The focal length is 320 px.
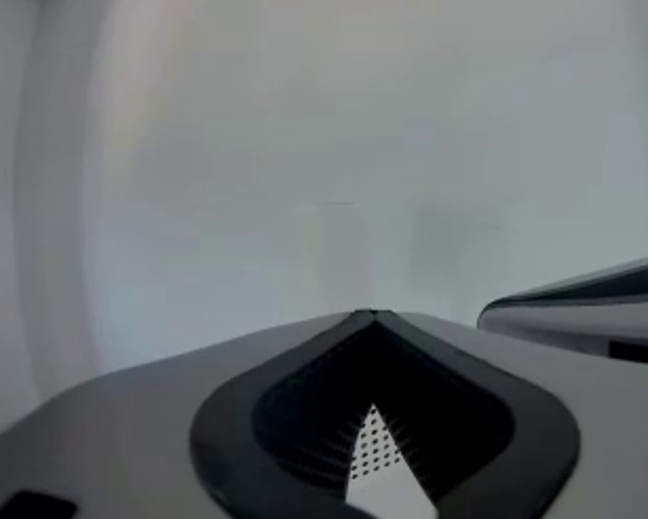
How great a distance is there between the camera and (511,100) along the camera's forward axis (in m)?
0.571

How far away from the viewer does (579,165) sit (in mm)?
567

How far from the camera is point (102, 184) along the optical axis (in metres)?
0.924

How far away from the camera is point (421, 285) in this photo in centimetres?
72.5

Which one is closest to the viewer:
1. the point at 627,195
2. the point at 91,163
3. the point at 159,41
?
the point at 627,195

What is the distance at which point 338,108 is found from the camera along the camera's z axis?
26.69 inches

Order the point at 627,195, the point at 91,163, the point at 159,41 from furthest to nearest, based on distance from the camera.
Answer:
the point at 91,163 > the point at 159,41 > the point at 627,195

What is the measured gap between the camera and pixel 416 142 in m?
0.651

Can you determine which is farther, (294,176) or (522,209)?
(294,176)

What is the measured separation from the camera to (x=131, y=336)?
100.7cm

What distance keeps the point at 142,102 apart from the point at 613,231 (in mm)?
1315

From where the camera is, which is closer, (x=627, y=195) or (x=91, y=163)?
(x=627, y=195)

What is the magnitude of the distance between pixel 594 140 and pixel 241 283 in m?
0.931

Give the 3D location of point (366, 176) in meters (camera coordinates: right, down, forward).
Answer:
(0.094, -0.185, 0.699)

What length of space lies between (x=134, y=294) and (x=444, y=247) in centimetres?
90.1

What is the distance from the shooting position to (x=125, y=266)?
954 mm

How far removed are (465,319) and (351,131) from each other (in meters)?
0.510

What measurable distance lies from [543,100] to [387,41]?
398 millimetres

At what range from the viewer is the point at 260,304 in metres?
0.842

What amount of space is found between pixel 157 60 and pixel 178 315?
0.746 m

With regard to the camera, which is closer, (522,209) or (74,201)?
(522,209)

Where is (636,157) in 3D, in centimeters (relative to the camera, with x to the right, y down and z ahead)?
(73.5, -18.5, 52.0)

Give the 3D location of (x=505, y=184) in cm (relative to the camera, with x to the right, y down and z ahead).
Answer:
(40.0, -14.7, 62.3)
